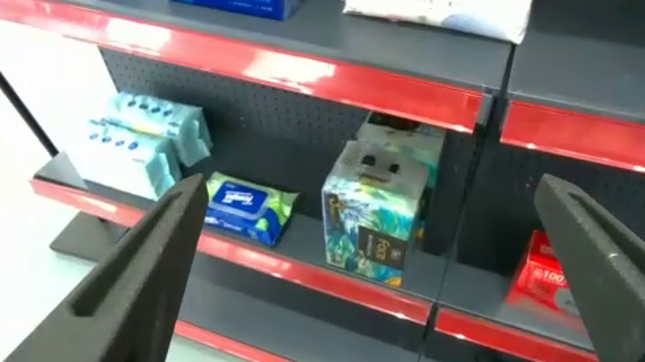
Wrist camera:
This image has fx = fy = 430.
range pixel (61, 253) to pixel (126, 156) (centimetres): 82
farther item, pixel (195, 356) vs pixel (126, 156): pixel (195, 356)
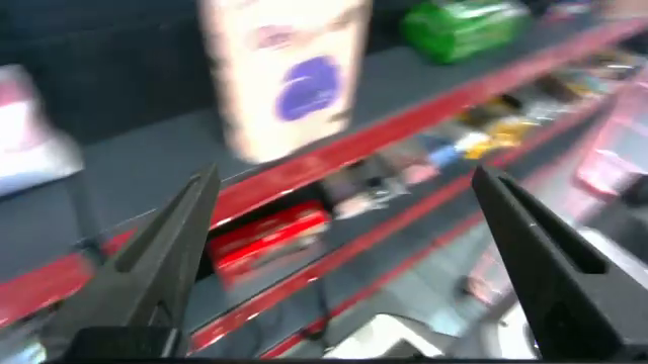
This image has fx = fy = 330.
range pixel (565, 166) to pixel (87, 51) (centimetres): 192
farther item, pixel (11, 213) vs pixel (565, 166): pixel (565, 166)
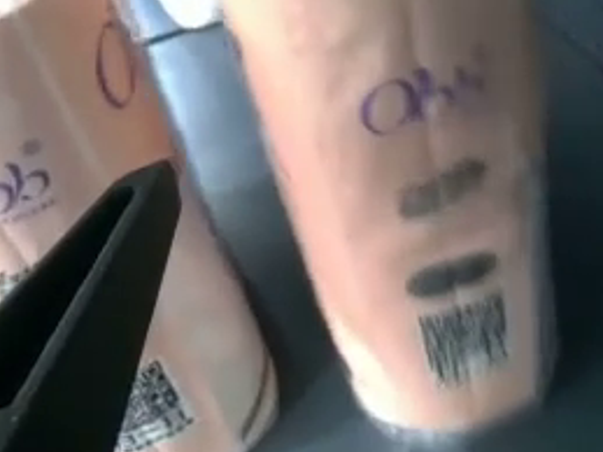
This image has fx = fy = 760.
range pixel (38, 143) to pixel (471, 157) (centimetres): 10
farther item, pixel (259, 427) vs pixel (601, 168): pixel (601, 168)
